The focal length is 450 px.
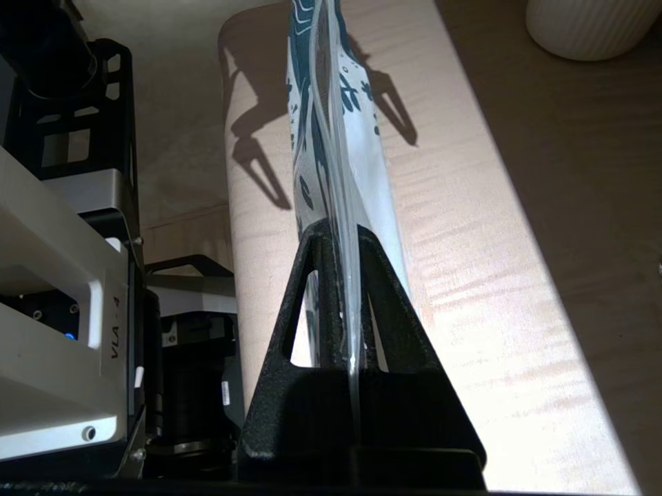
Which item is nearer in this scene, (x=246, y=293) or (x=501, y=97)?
(x=246, y=293)

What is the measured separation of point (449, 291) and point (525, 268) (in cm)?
5.2

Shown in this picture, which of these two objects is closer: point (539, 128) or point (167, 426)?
point (539, 128)

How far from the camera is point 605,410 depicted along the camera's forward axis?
0.258 m

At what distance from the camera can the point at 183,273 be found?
93.9 centimetres

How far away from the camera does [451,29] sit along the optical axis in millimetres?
398

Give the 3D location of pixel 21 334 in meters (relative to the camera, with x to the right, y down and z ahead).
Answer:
(-0.193, 0.054, 0.261)

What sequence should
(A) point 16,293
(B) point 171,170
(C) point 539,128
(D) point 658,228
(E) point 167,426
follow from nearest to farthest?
(D) point 658,228
(C) point 539,128
(A) point 16,293
(E) point 167,426
(B) point 171,170

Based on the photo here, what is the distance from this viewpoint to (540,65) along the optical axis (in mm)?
371

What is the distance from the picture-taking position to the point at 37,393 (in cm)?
27.9

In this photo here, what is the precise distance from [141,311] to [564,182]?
1.330 ft

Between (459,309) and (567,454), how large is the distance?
3.79 inches

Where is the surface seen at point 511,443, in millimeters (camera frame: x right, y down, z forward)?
(100, 110, 254)

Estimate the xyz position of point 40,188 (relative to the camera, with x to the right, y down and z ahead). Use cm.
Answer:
(-21.5, -4.4, 31.2)

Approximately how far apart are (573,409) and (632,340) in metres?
0.057

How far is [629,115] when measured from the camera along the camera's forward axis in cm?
34.4

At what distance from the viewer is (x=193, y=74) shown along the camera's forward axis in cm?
152.9

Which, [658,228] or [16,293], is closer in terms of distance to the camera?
[658,228]

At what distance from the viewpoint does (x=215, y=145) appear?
1377mm

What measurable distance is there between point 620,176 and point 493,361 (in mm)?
164

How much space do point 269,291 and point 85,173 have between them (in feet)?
1.023

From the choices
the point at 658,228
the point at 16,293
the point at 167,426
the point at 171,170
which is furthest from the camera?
the point at 171,170

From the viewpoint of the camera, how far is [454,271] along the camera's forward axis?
30.1cm
